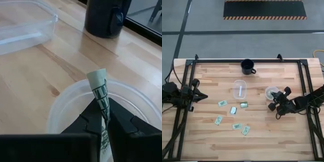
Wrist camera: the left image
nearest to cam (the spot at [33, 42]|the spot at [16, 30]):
the spot at [16, 30]
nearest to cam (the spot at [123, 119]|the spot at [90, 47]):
the spot at [123, 119]
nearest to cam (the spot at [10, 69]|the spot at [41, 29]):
the spot at [10, 69]
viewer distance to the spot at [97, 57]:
27.0 centimetres
